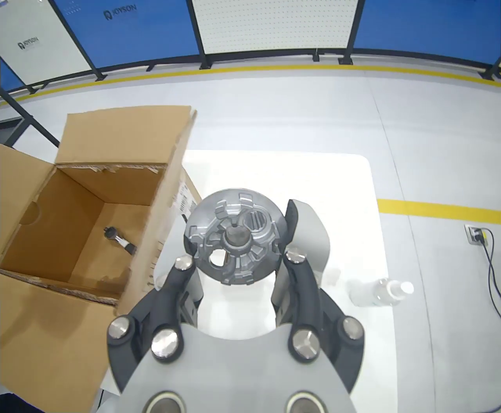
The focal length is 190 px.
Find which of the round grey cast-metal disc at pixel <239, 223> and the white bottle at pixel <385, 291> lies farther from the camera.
the white bottle
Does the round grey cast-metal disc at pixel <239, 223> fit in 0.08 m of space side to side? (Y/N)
Y
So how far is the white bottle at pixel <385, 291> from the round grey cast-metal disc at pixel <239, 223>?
0.265 m
